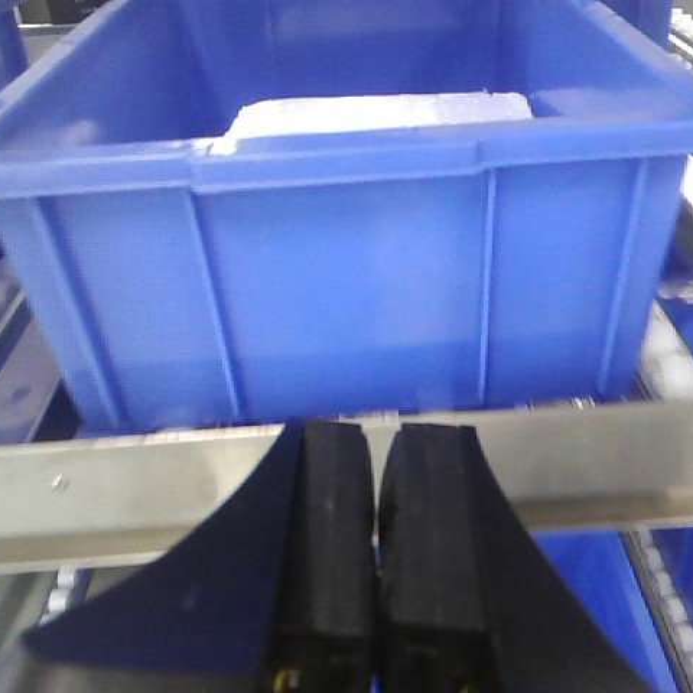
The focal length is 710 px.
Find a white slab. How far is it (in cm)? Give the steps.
Location: (383, 114)
Opposite edges: (236, 120), (527, 101)
Size in the image = √((527 - 236)² + (120 - 101)²) = 292 px
Physical size ≈ 24.8 cm
Distance = focal length · physical size / size in the image = 710 · 24.8 / 292 = 60.3 cm
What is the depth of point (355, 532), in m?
0.10
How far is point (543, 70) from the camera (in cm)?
57.6
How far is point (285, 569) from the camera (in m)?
0.08
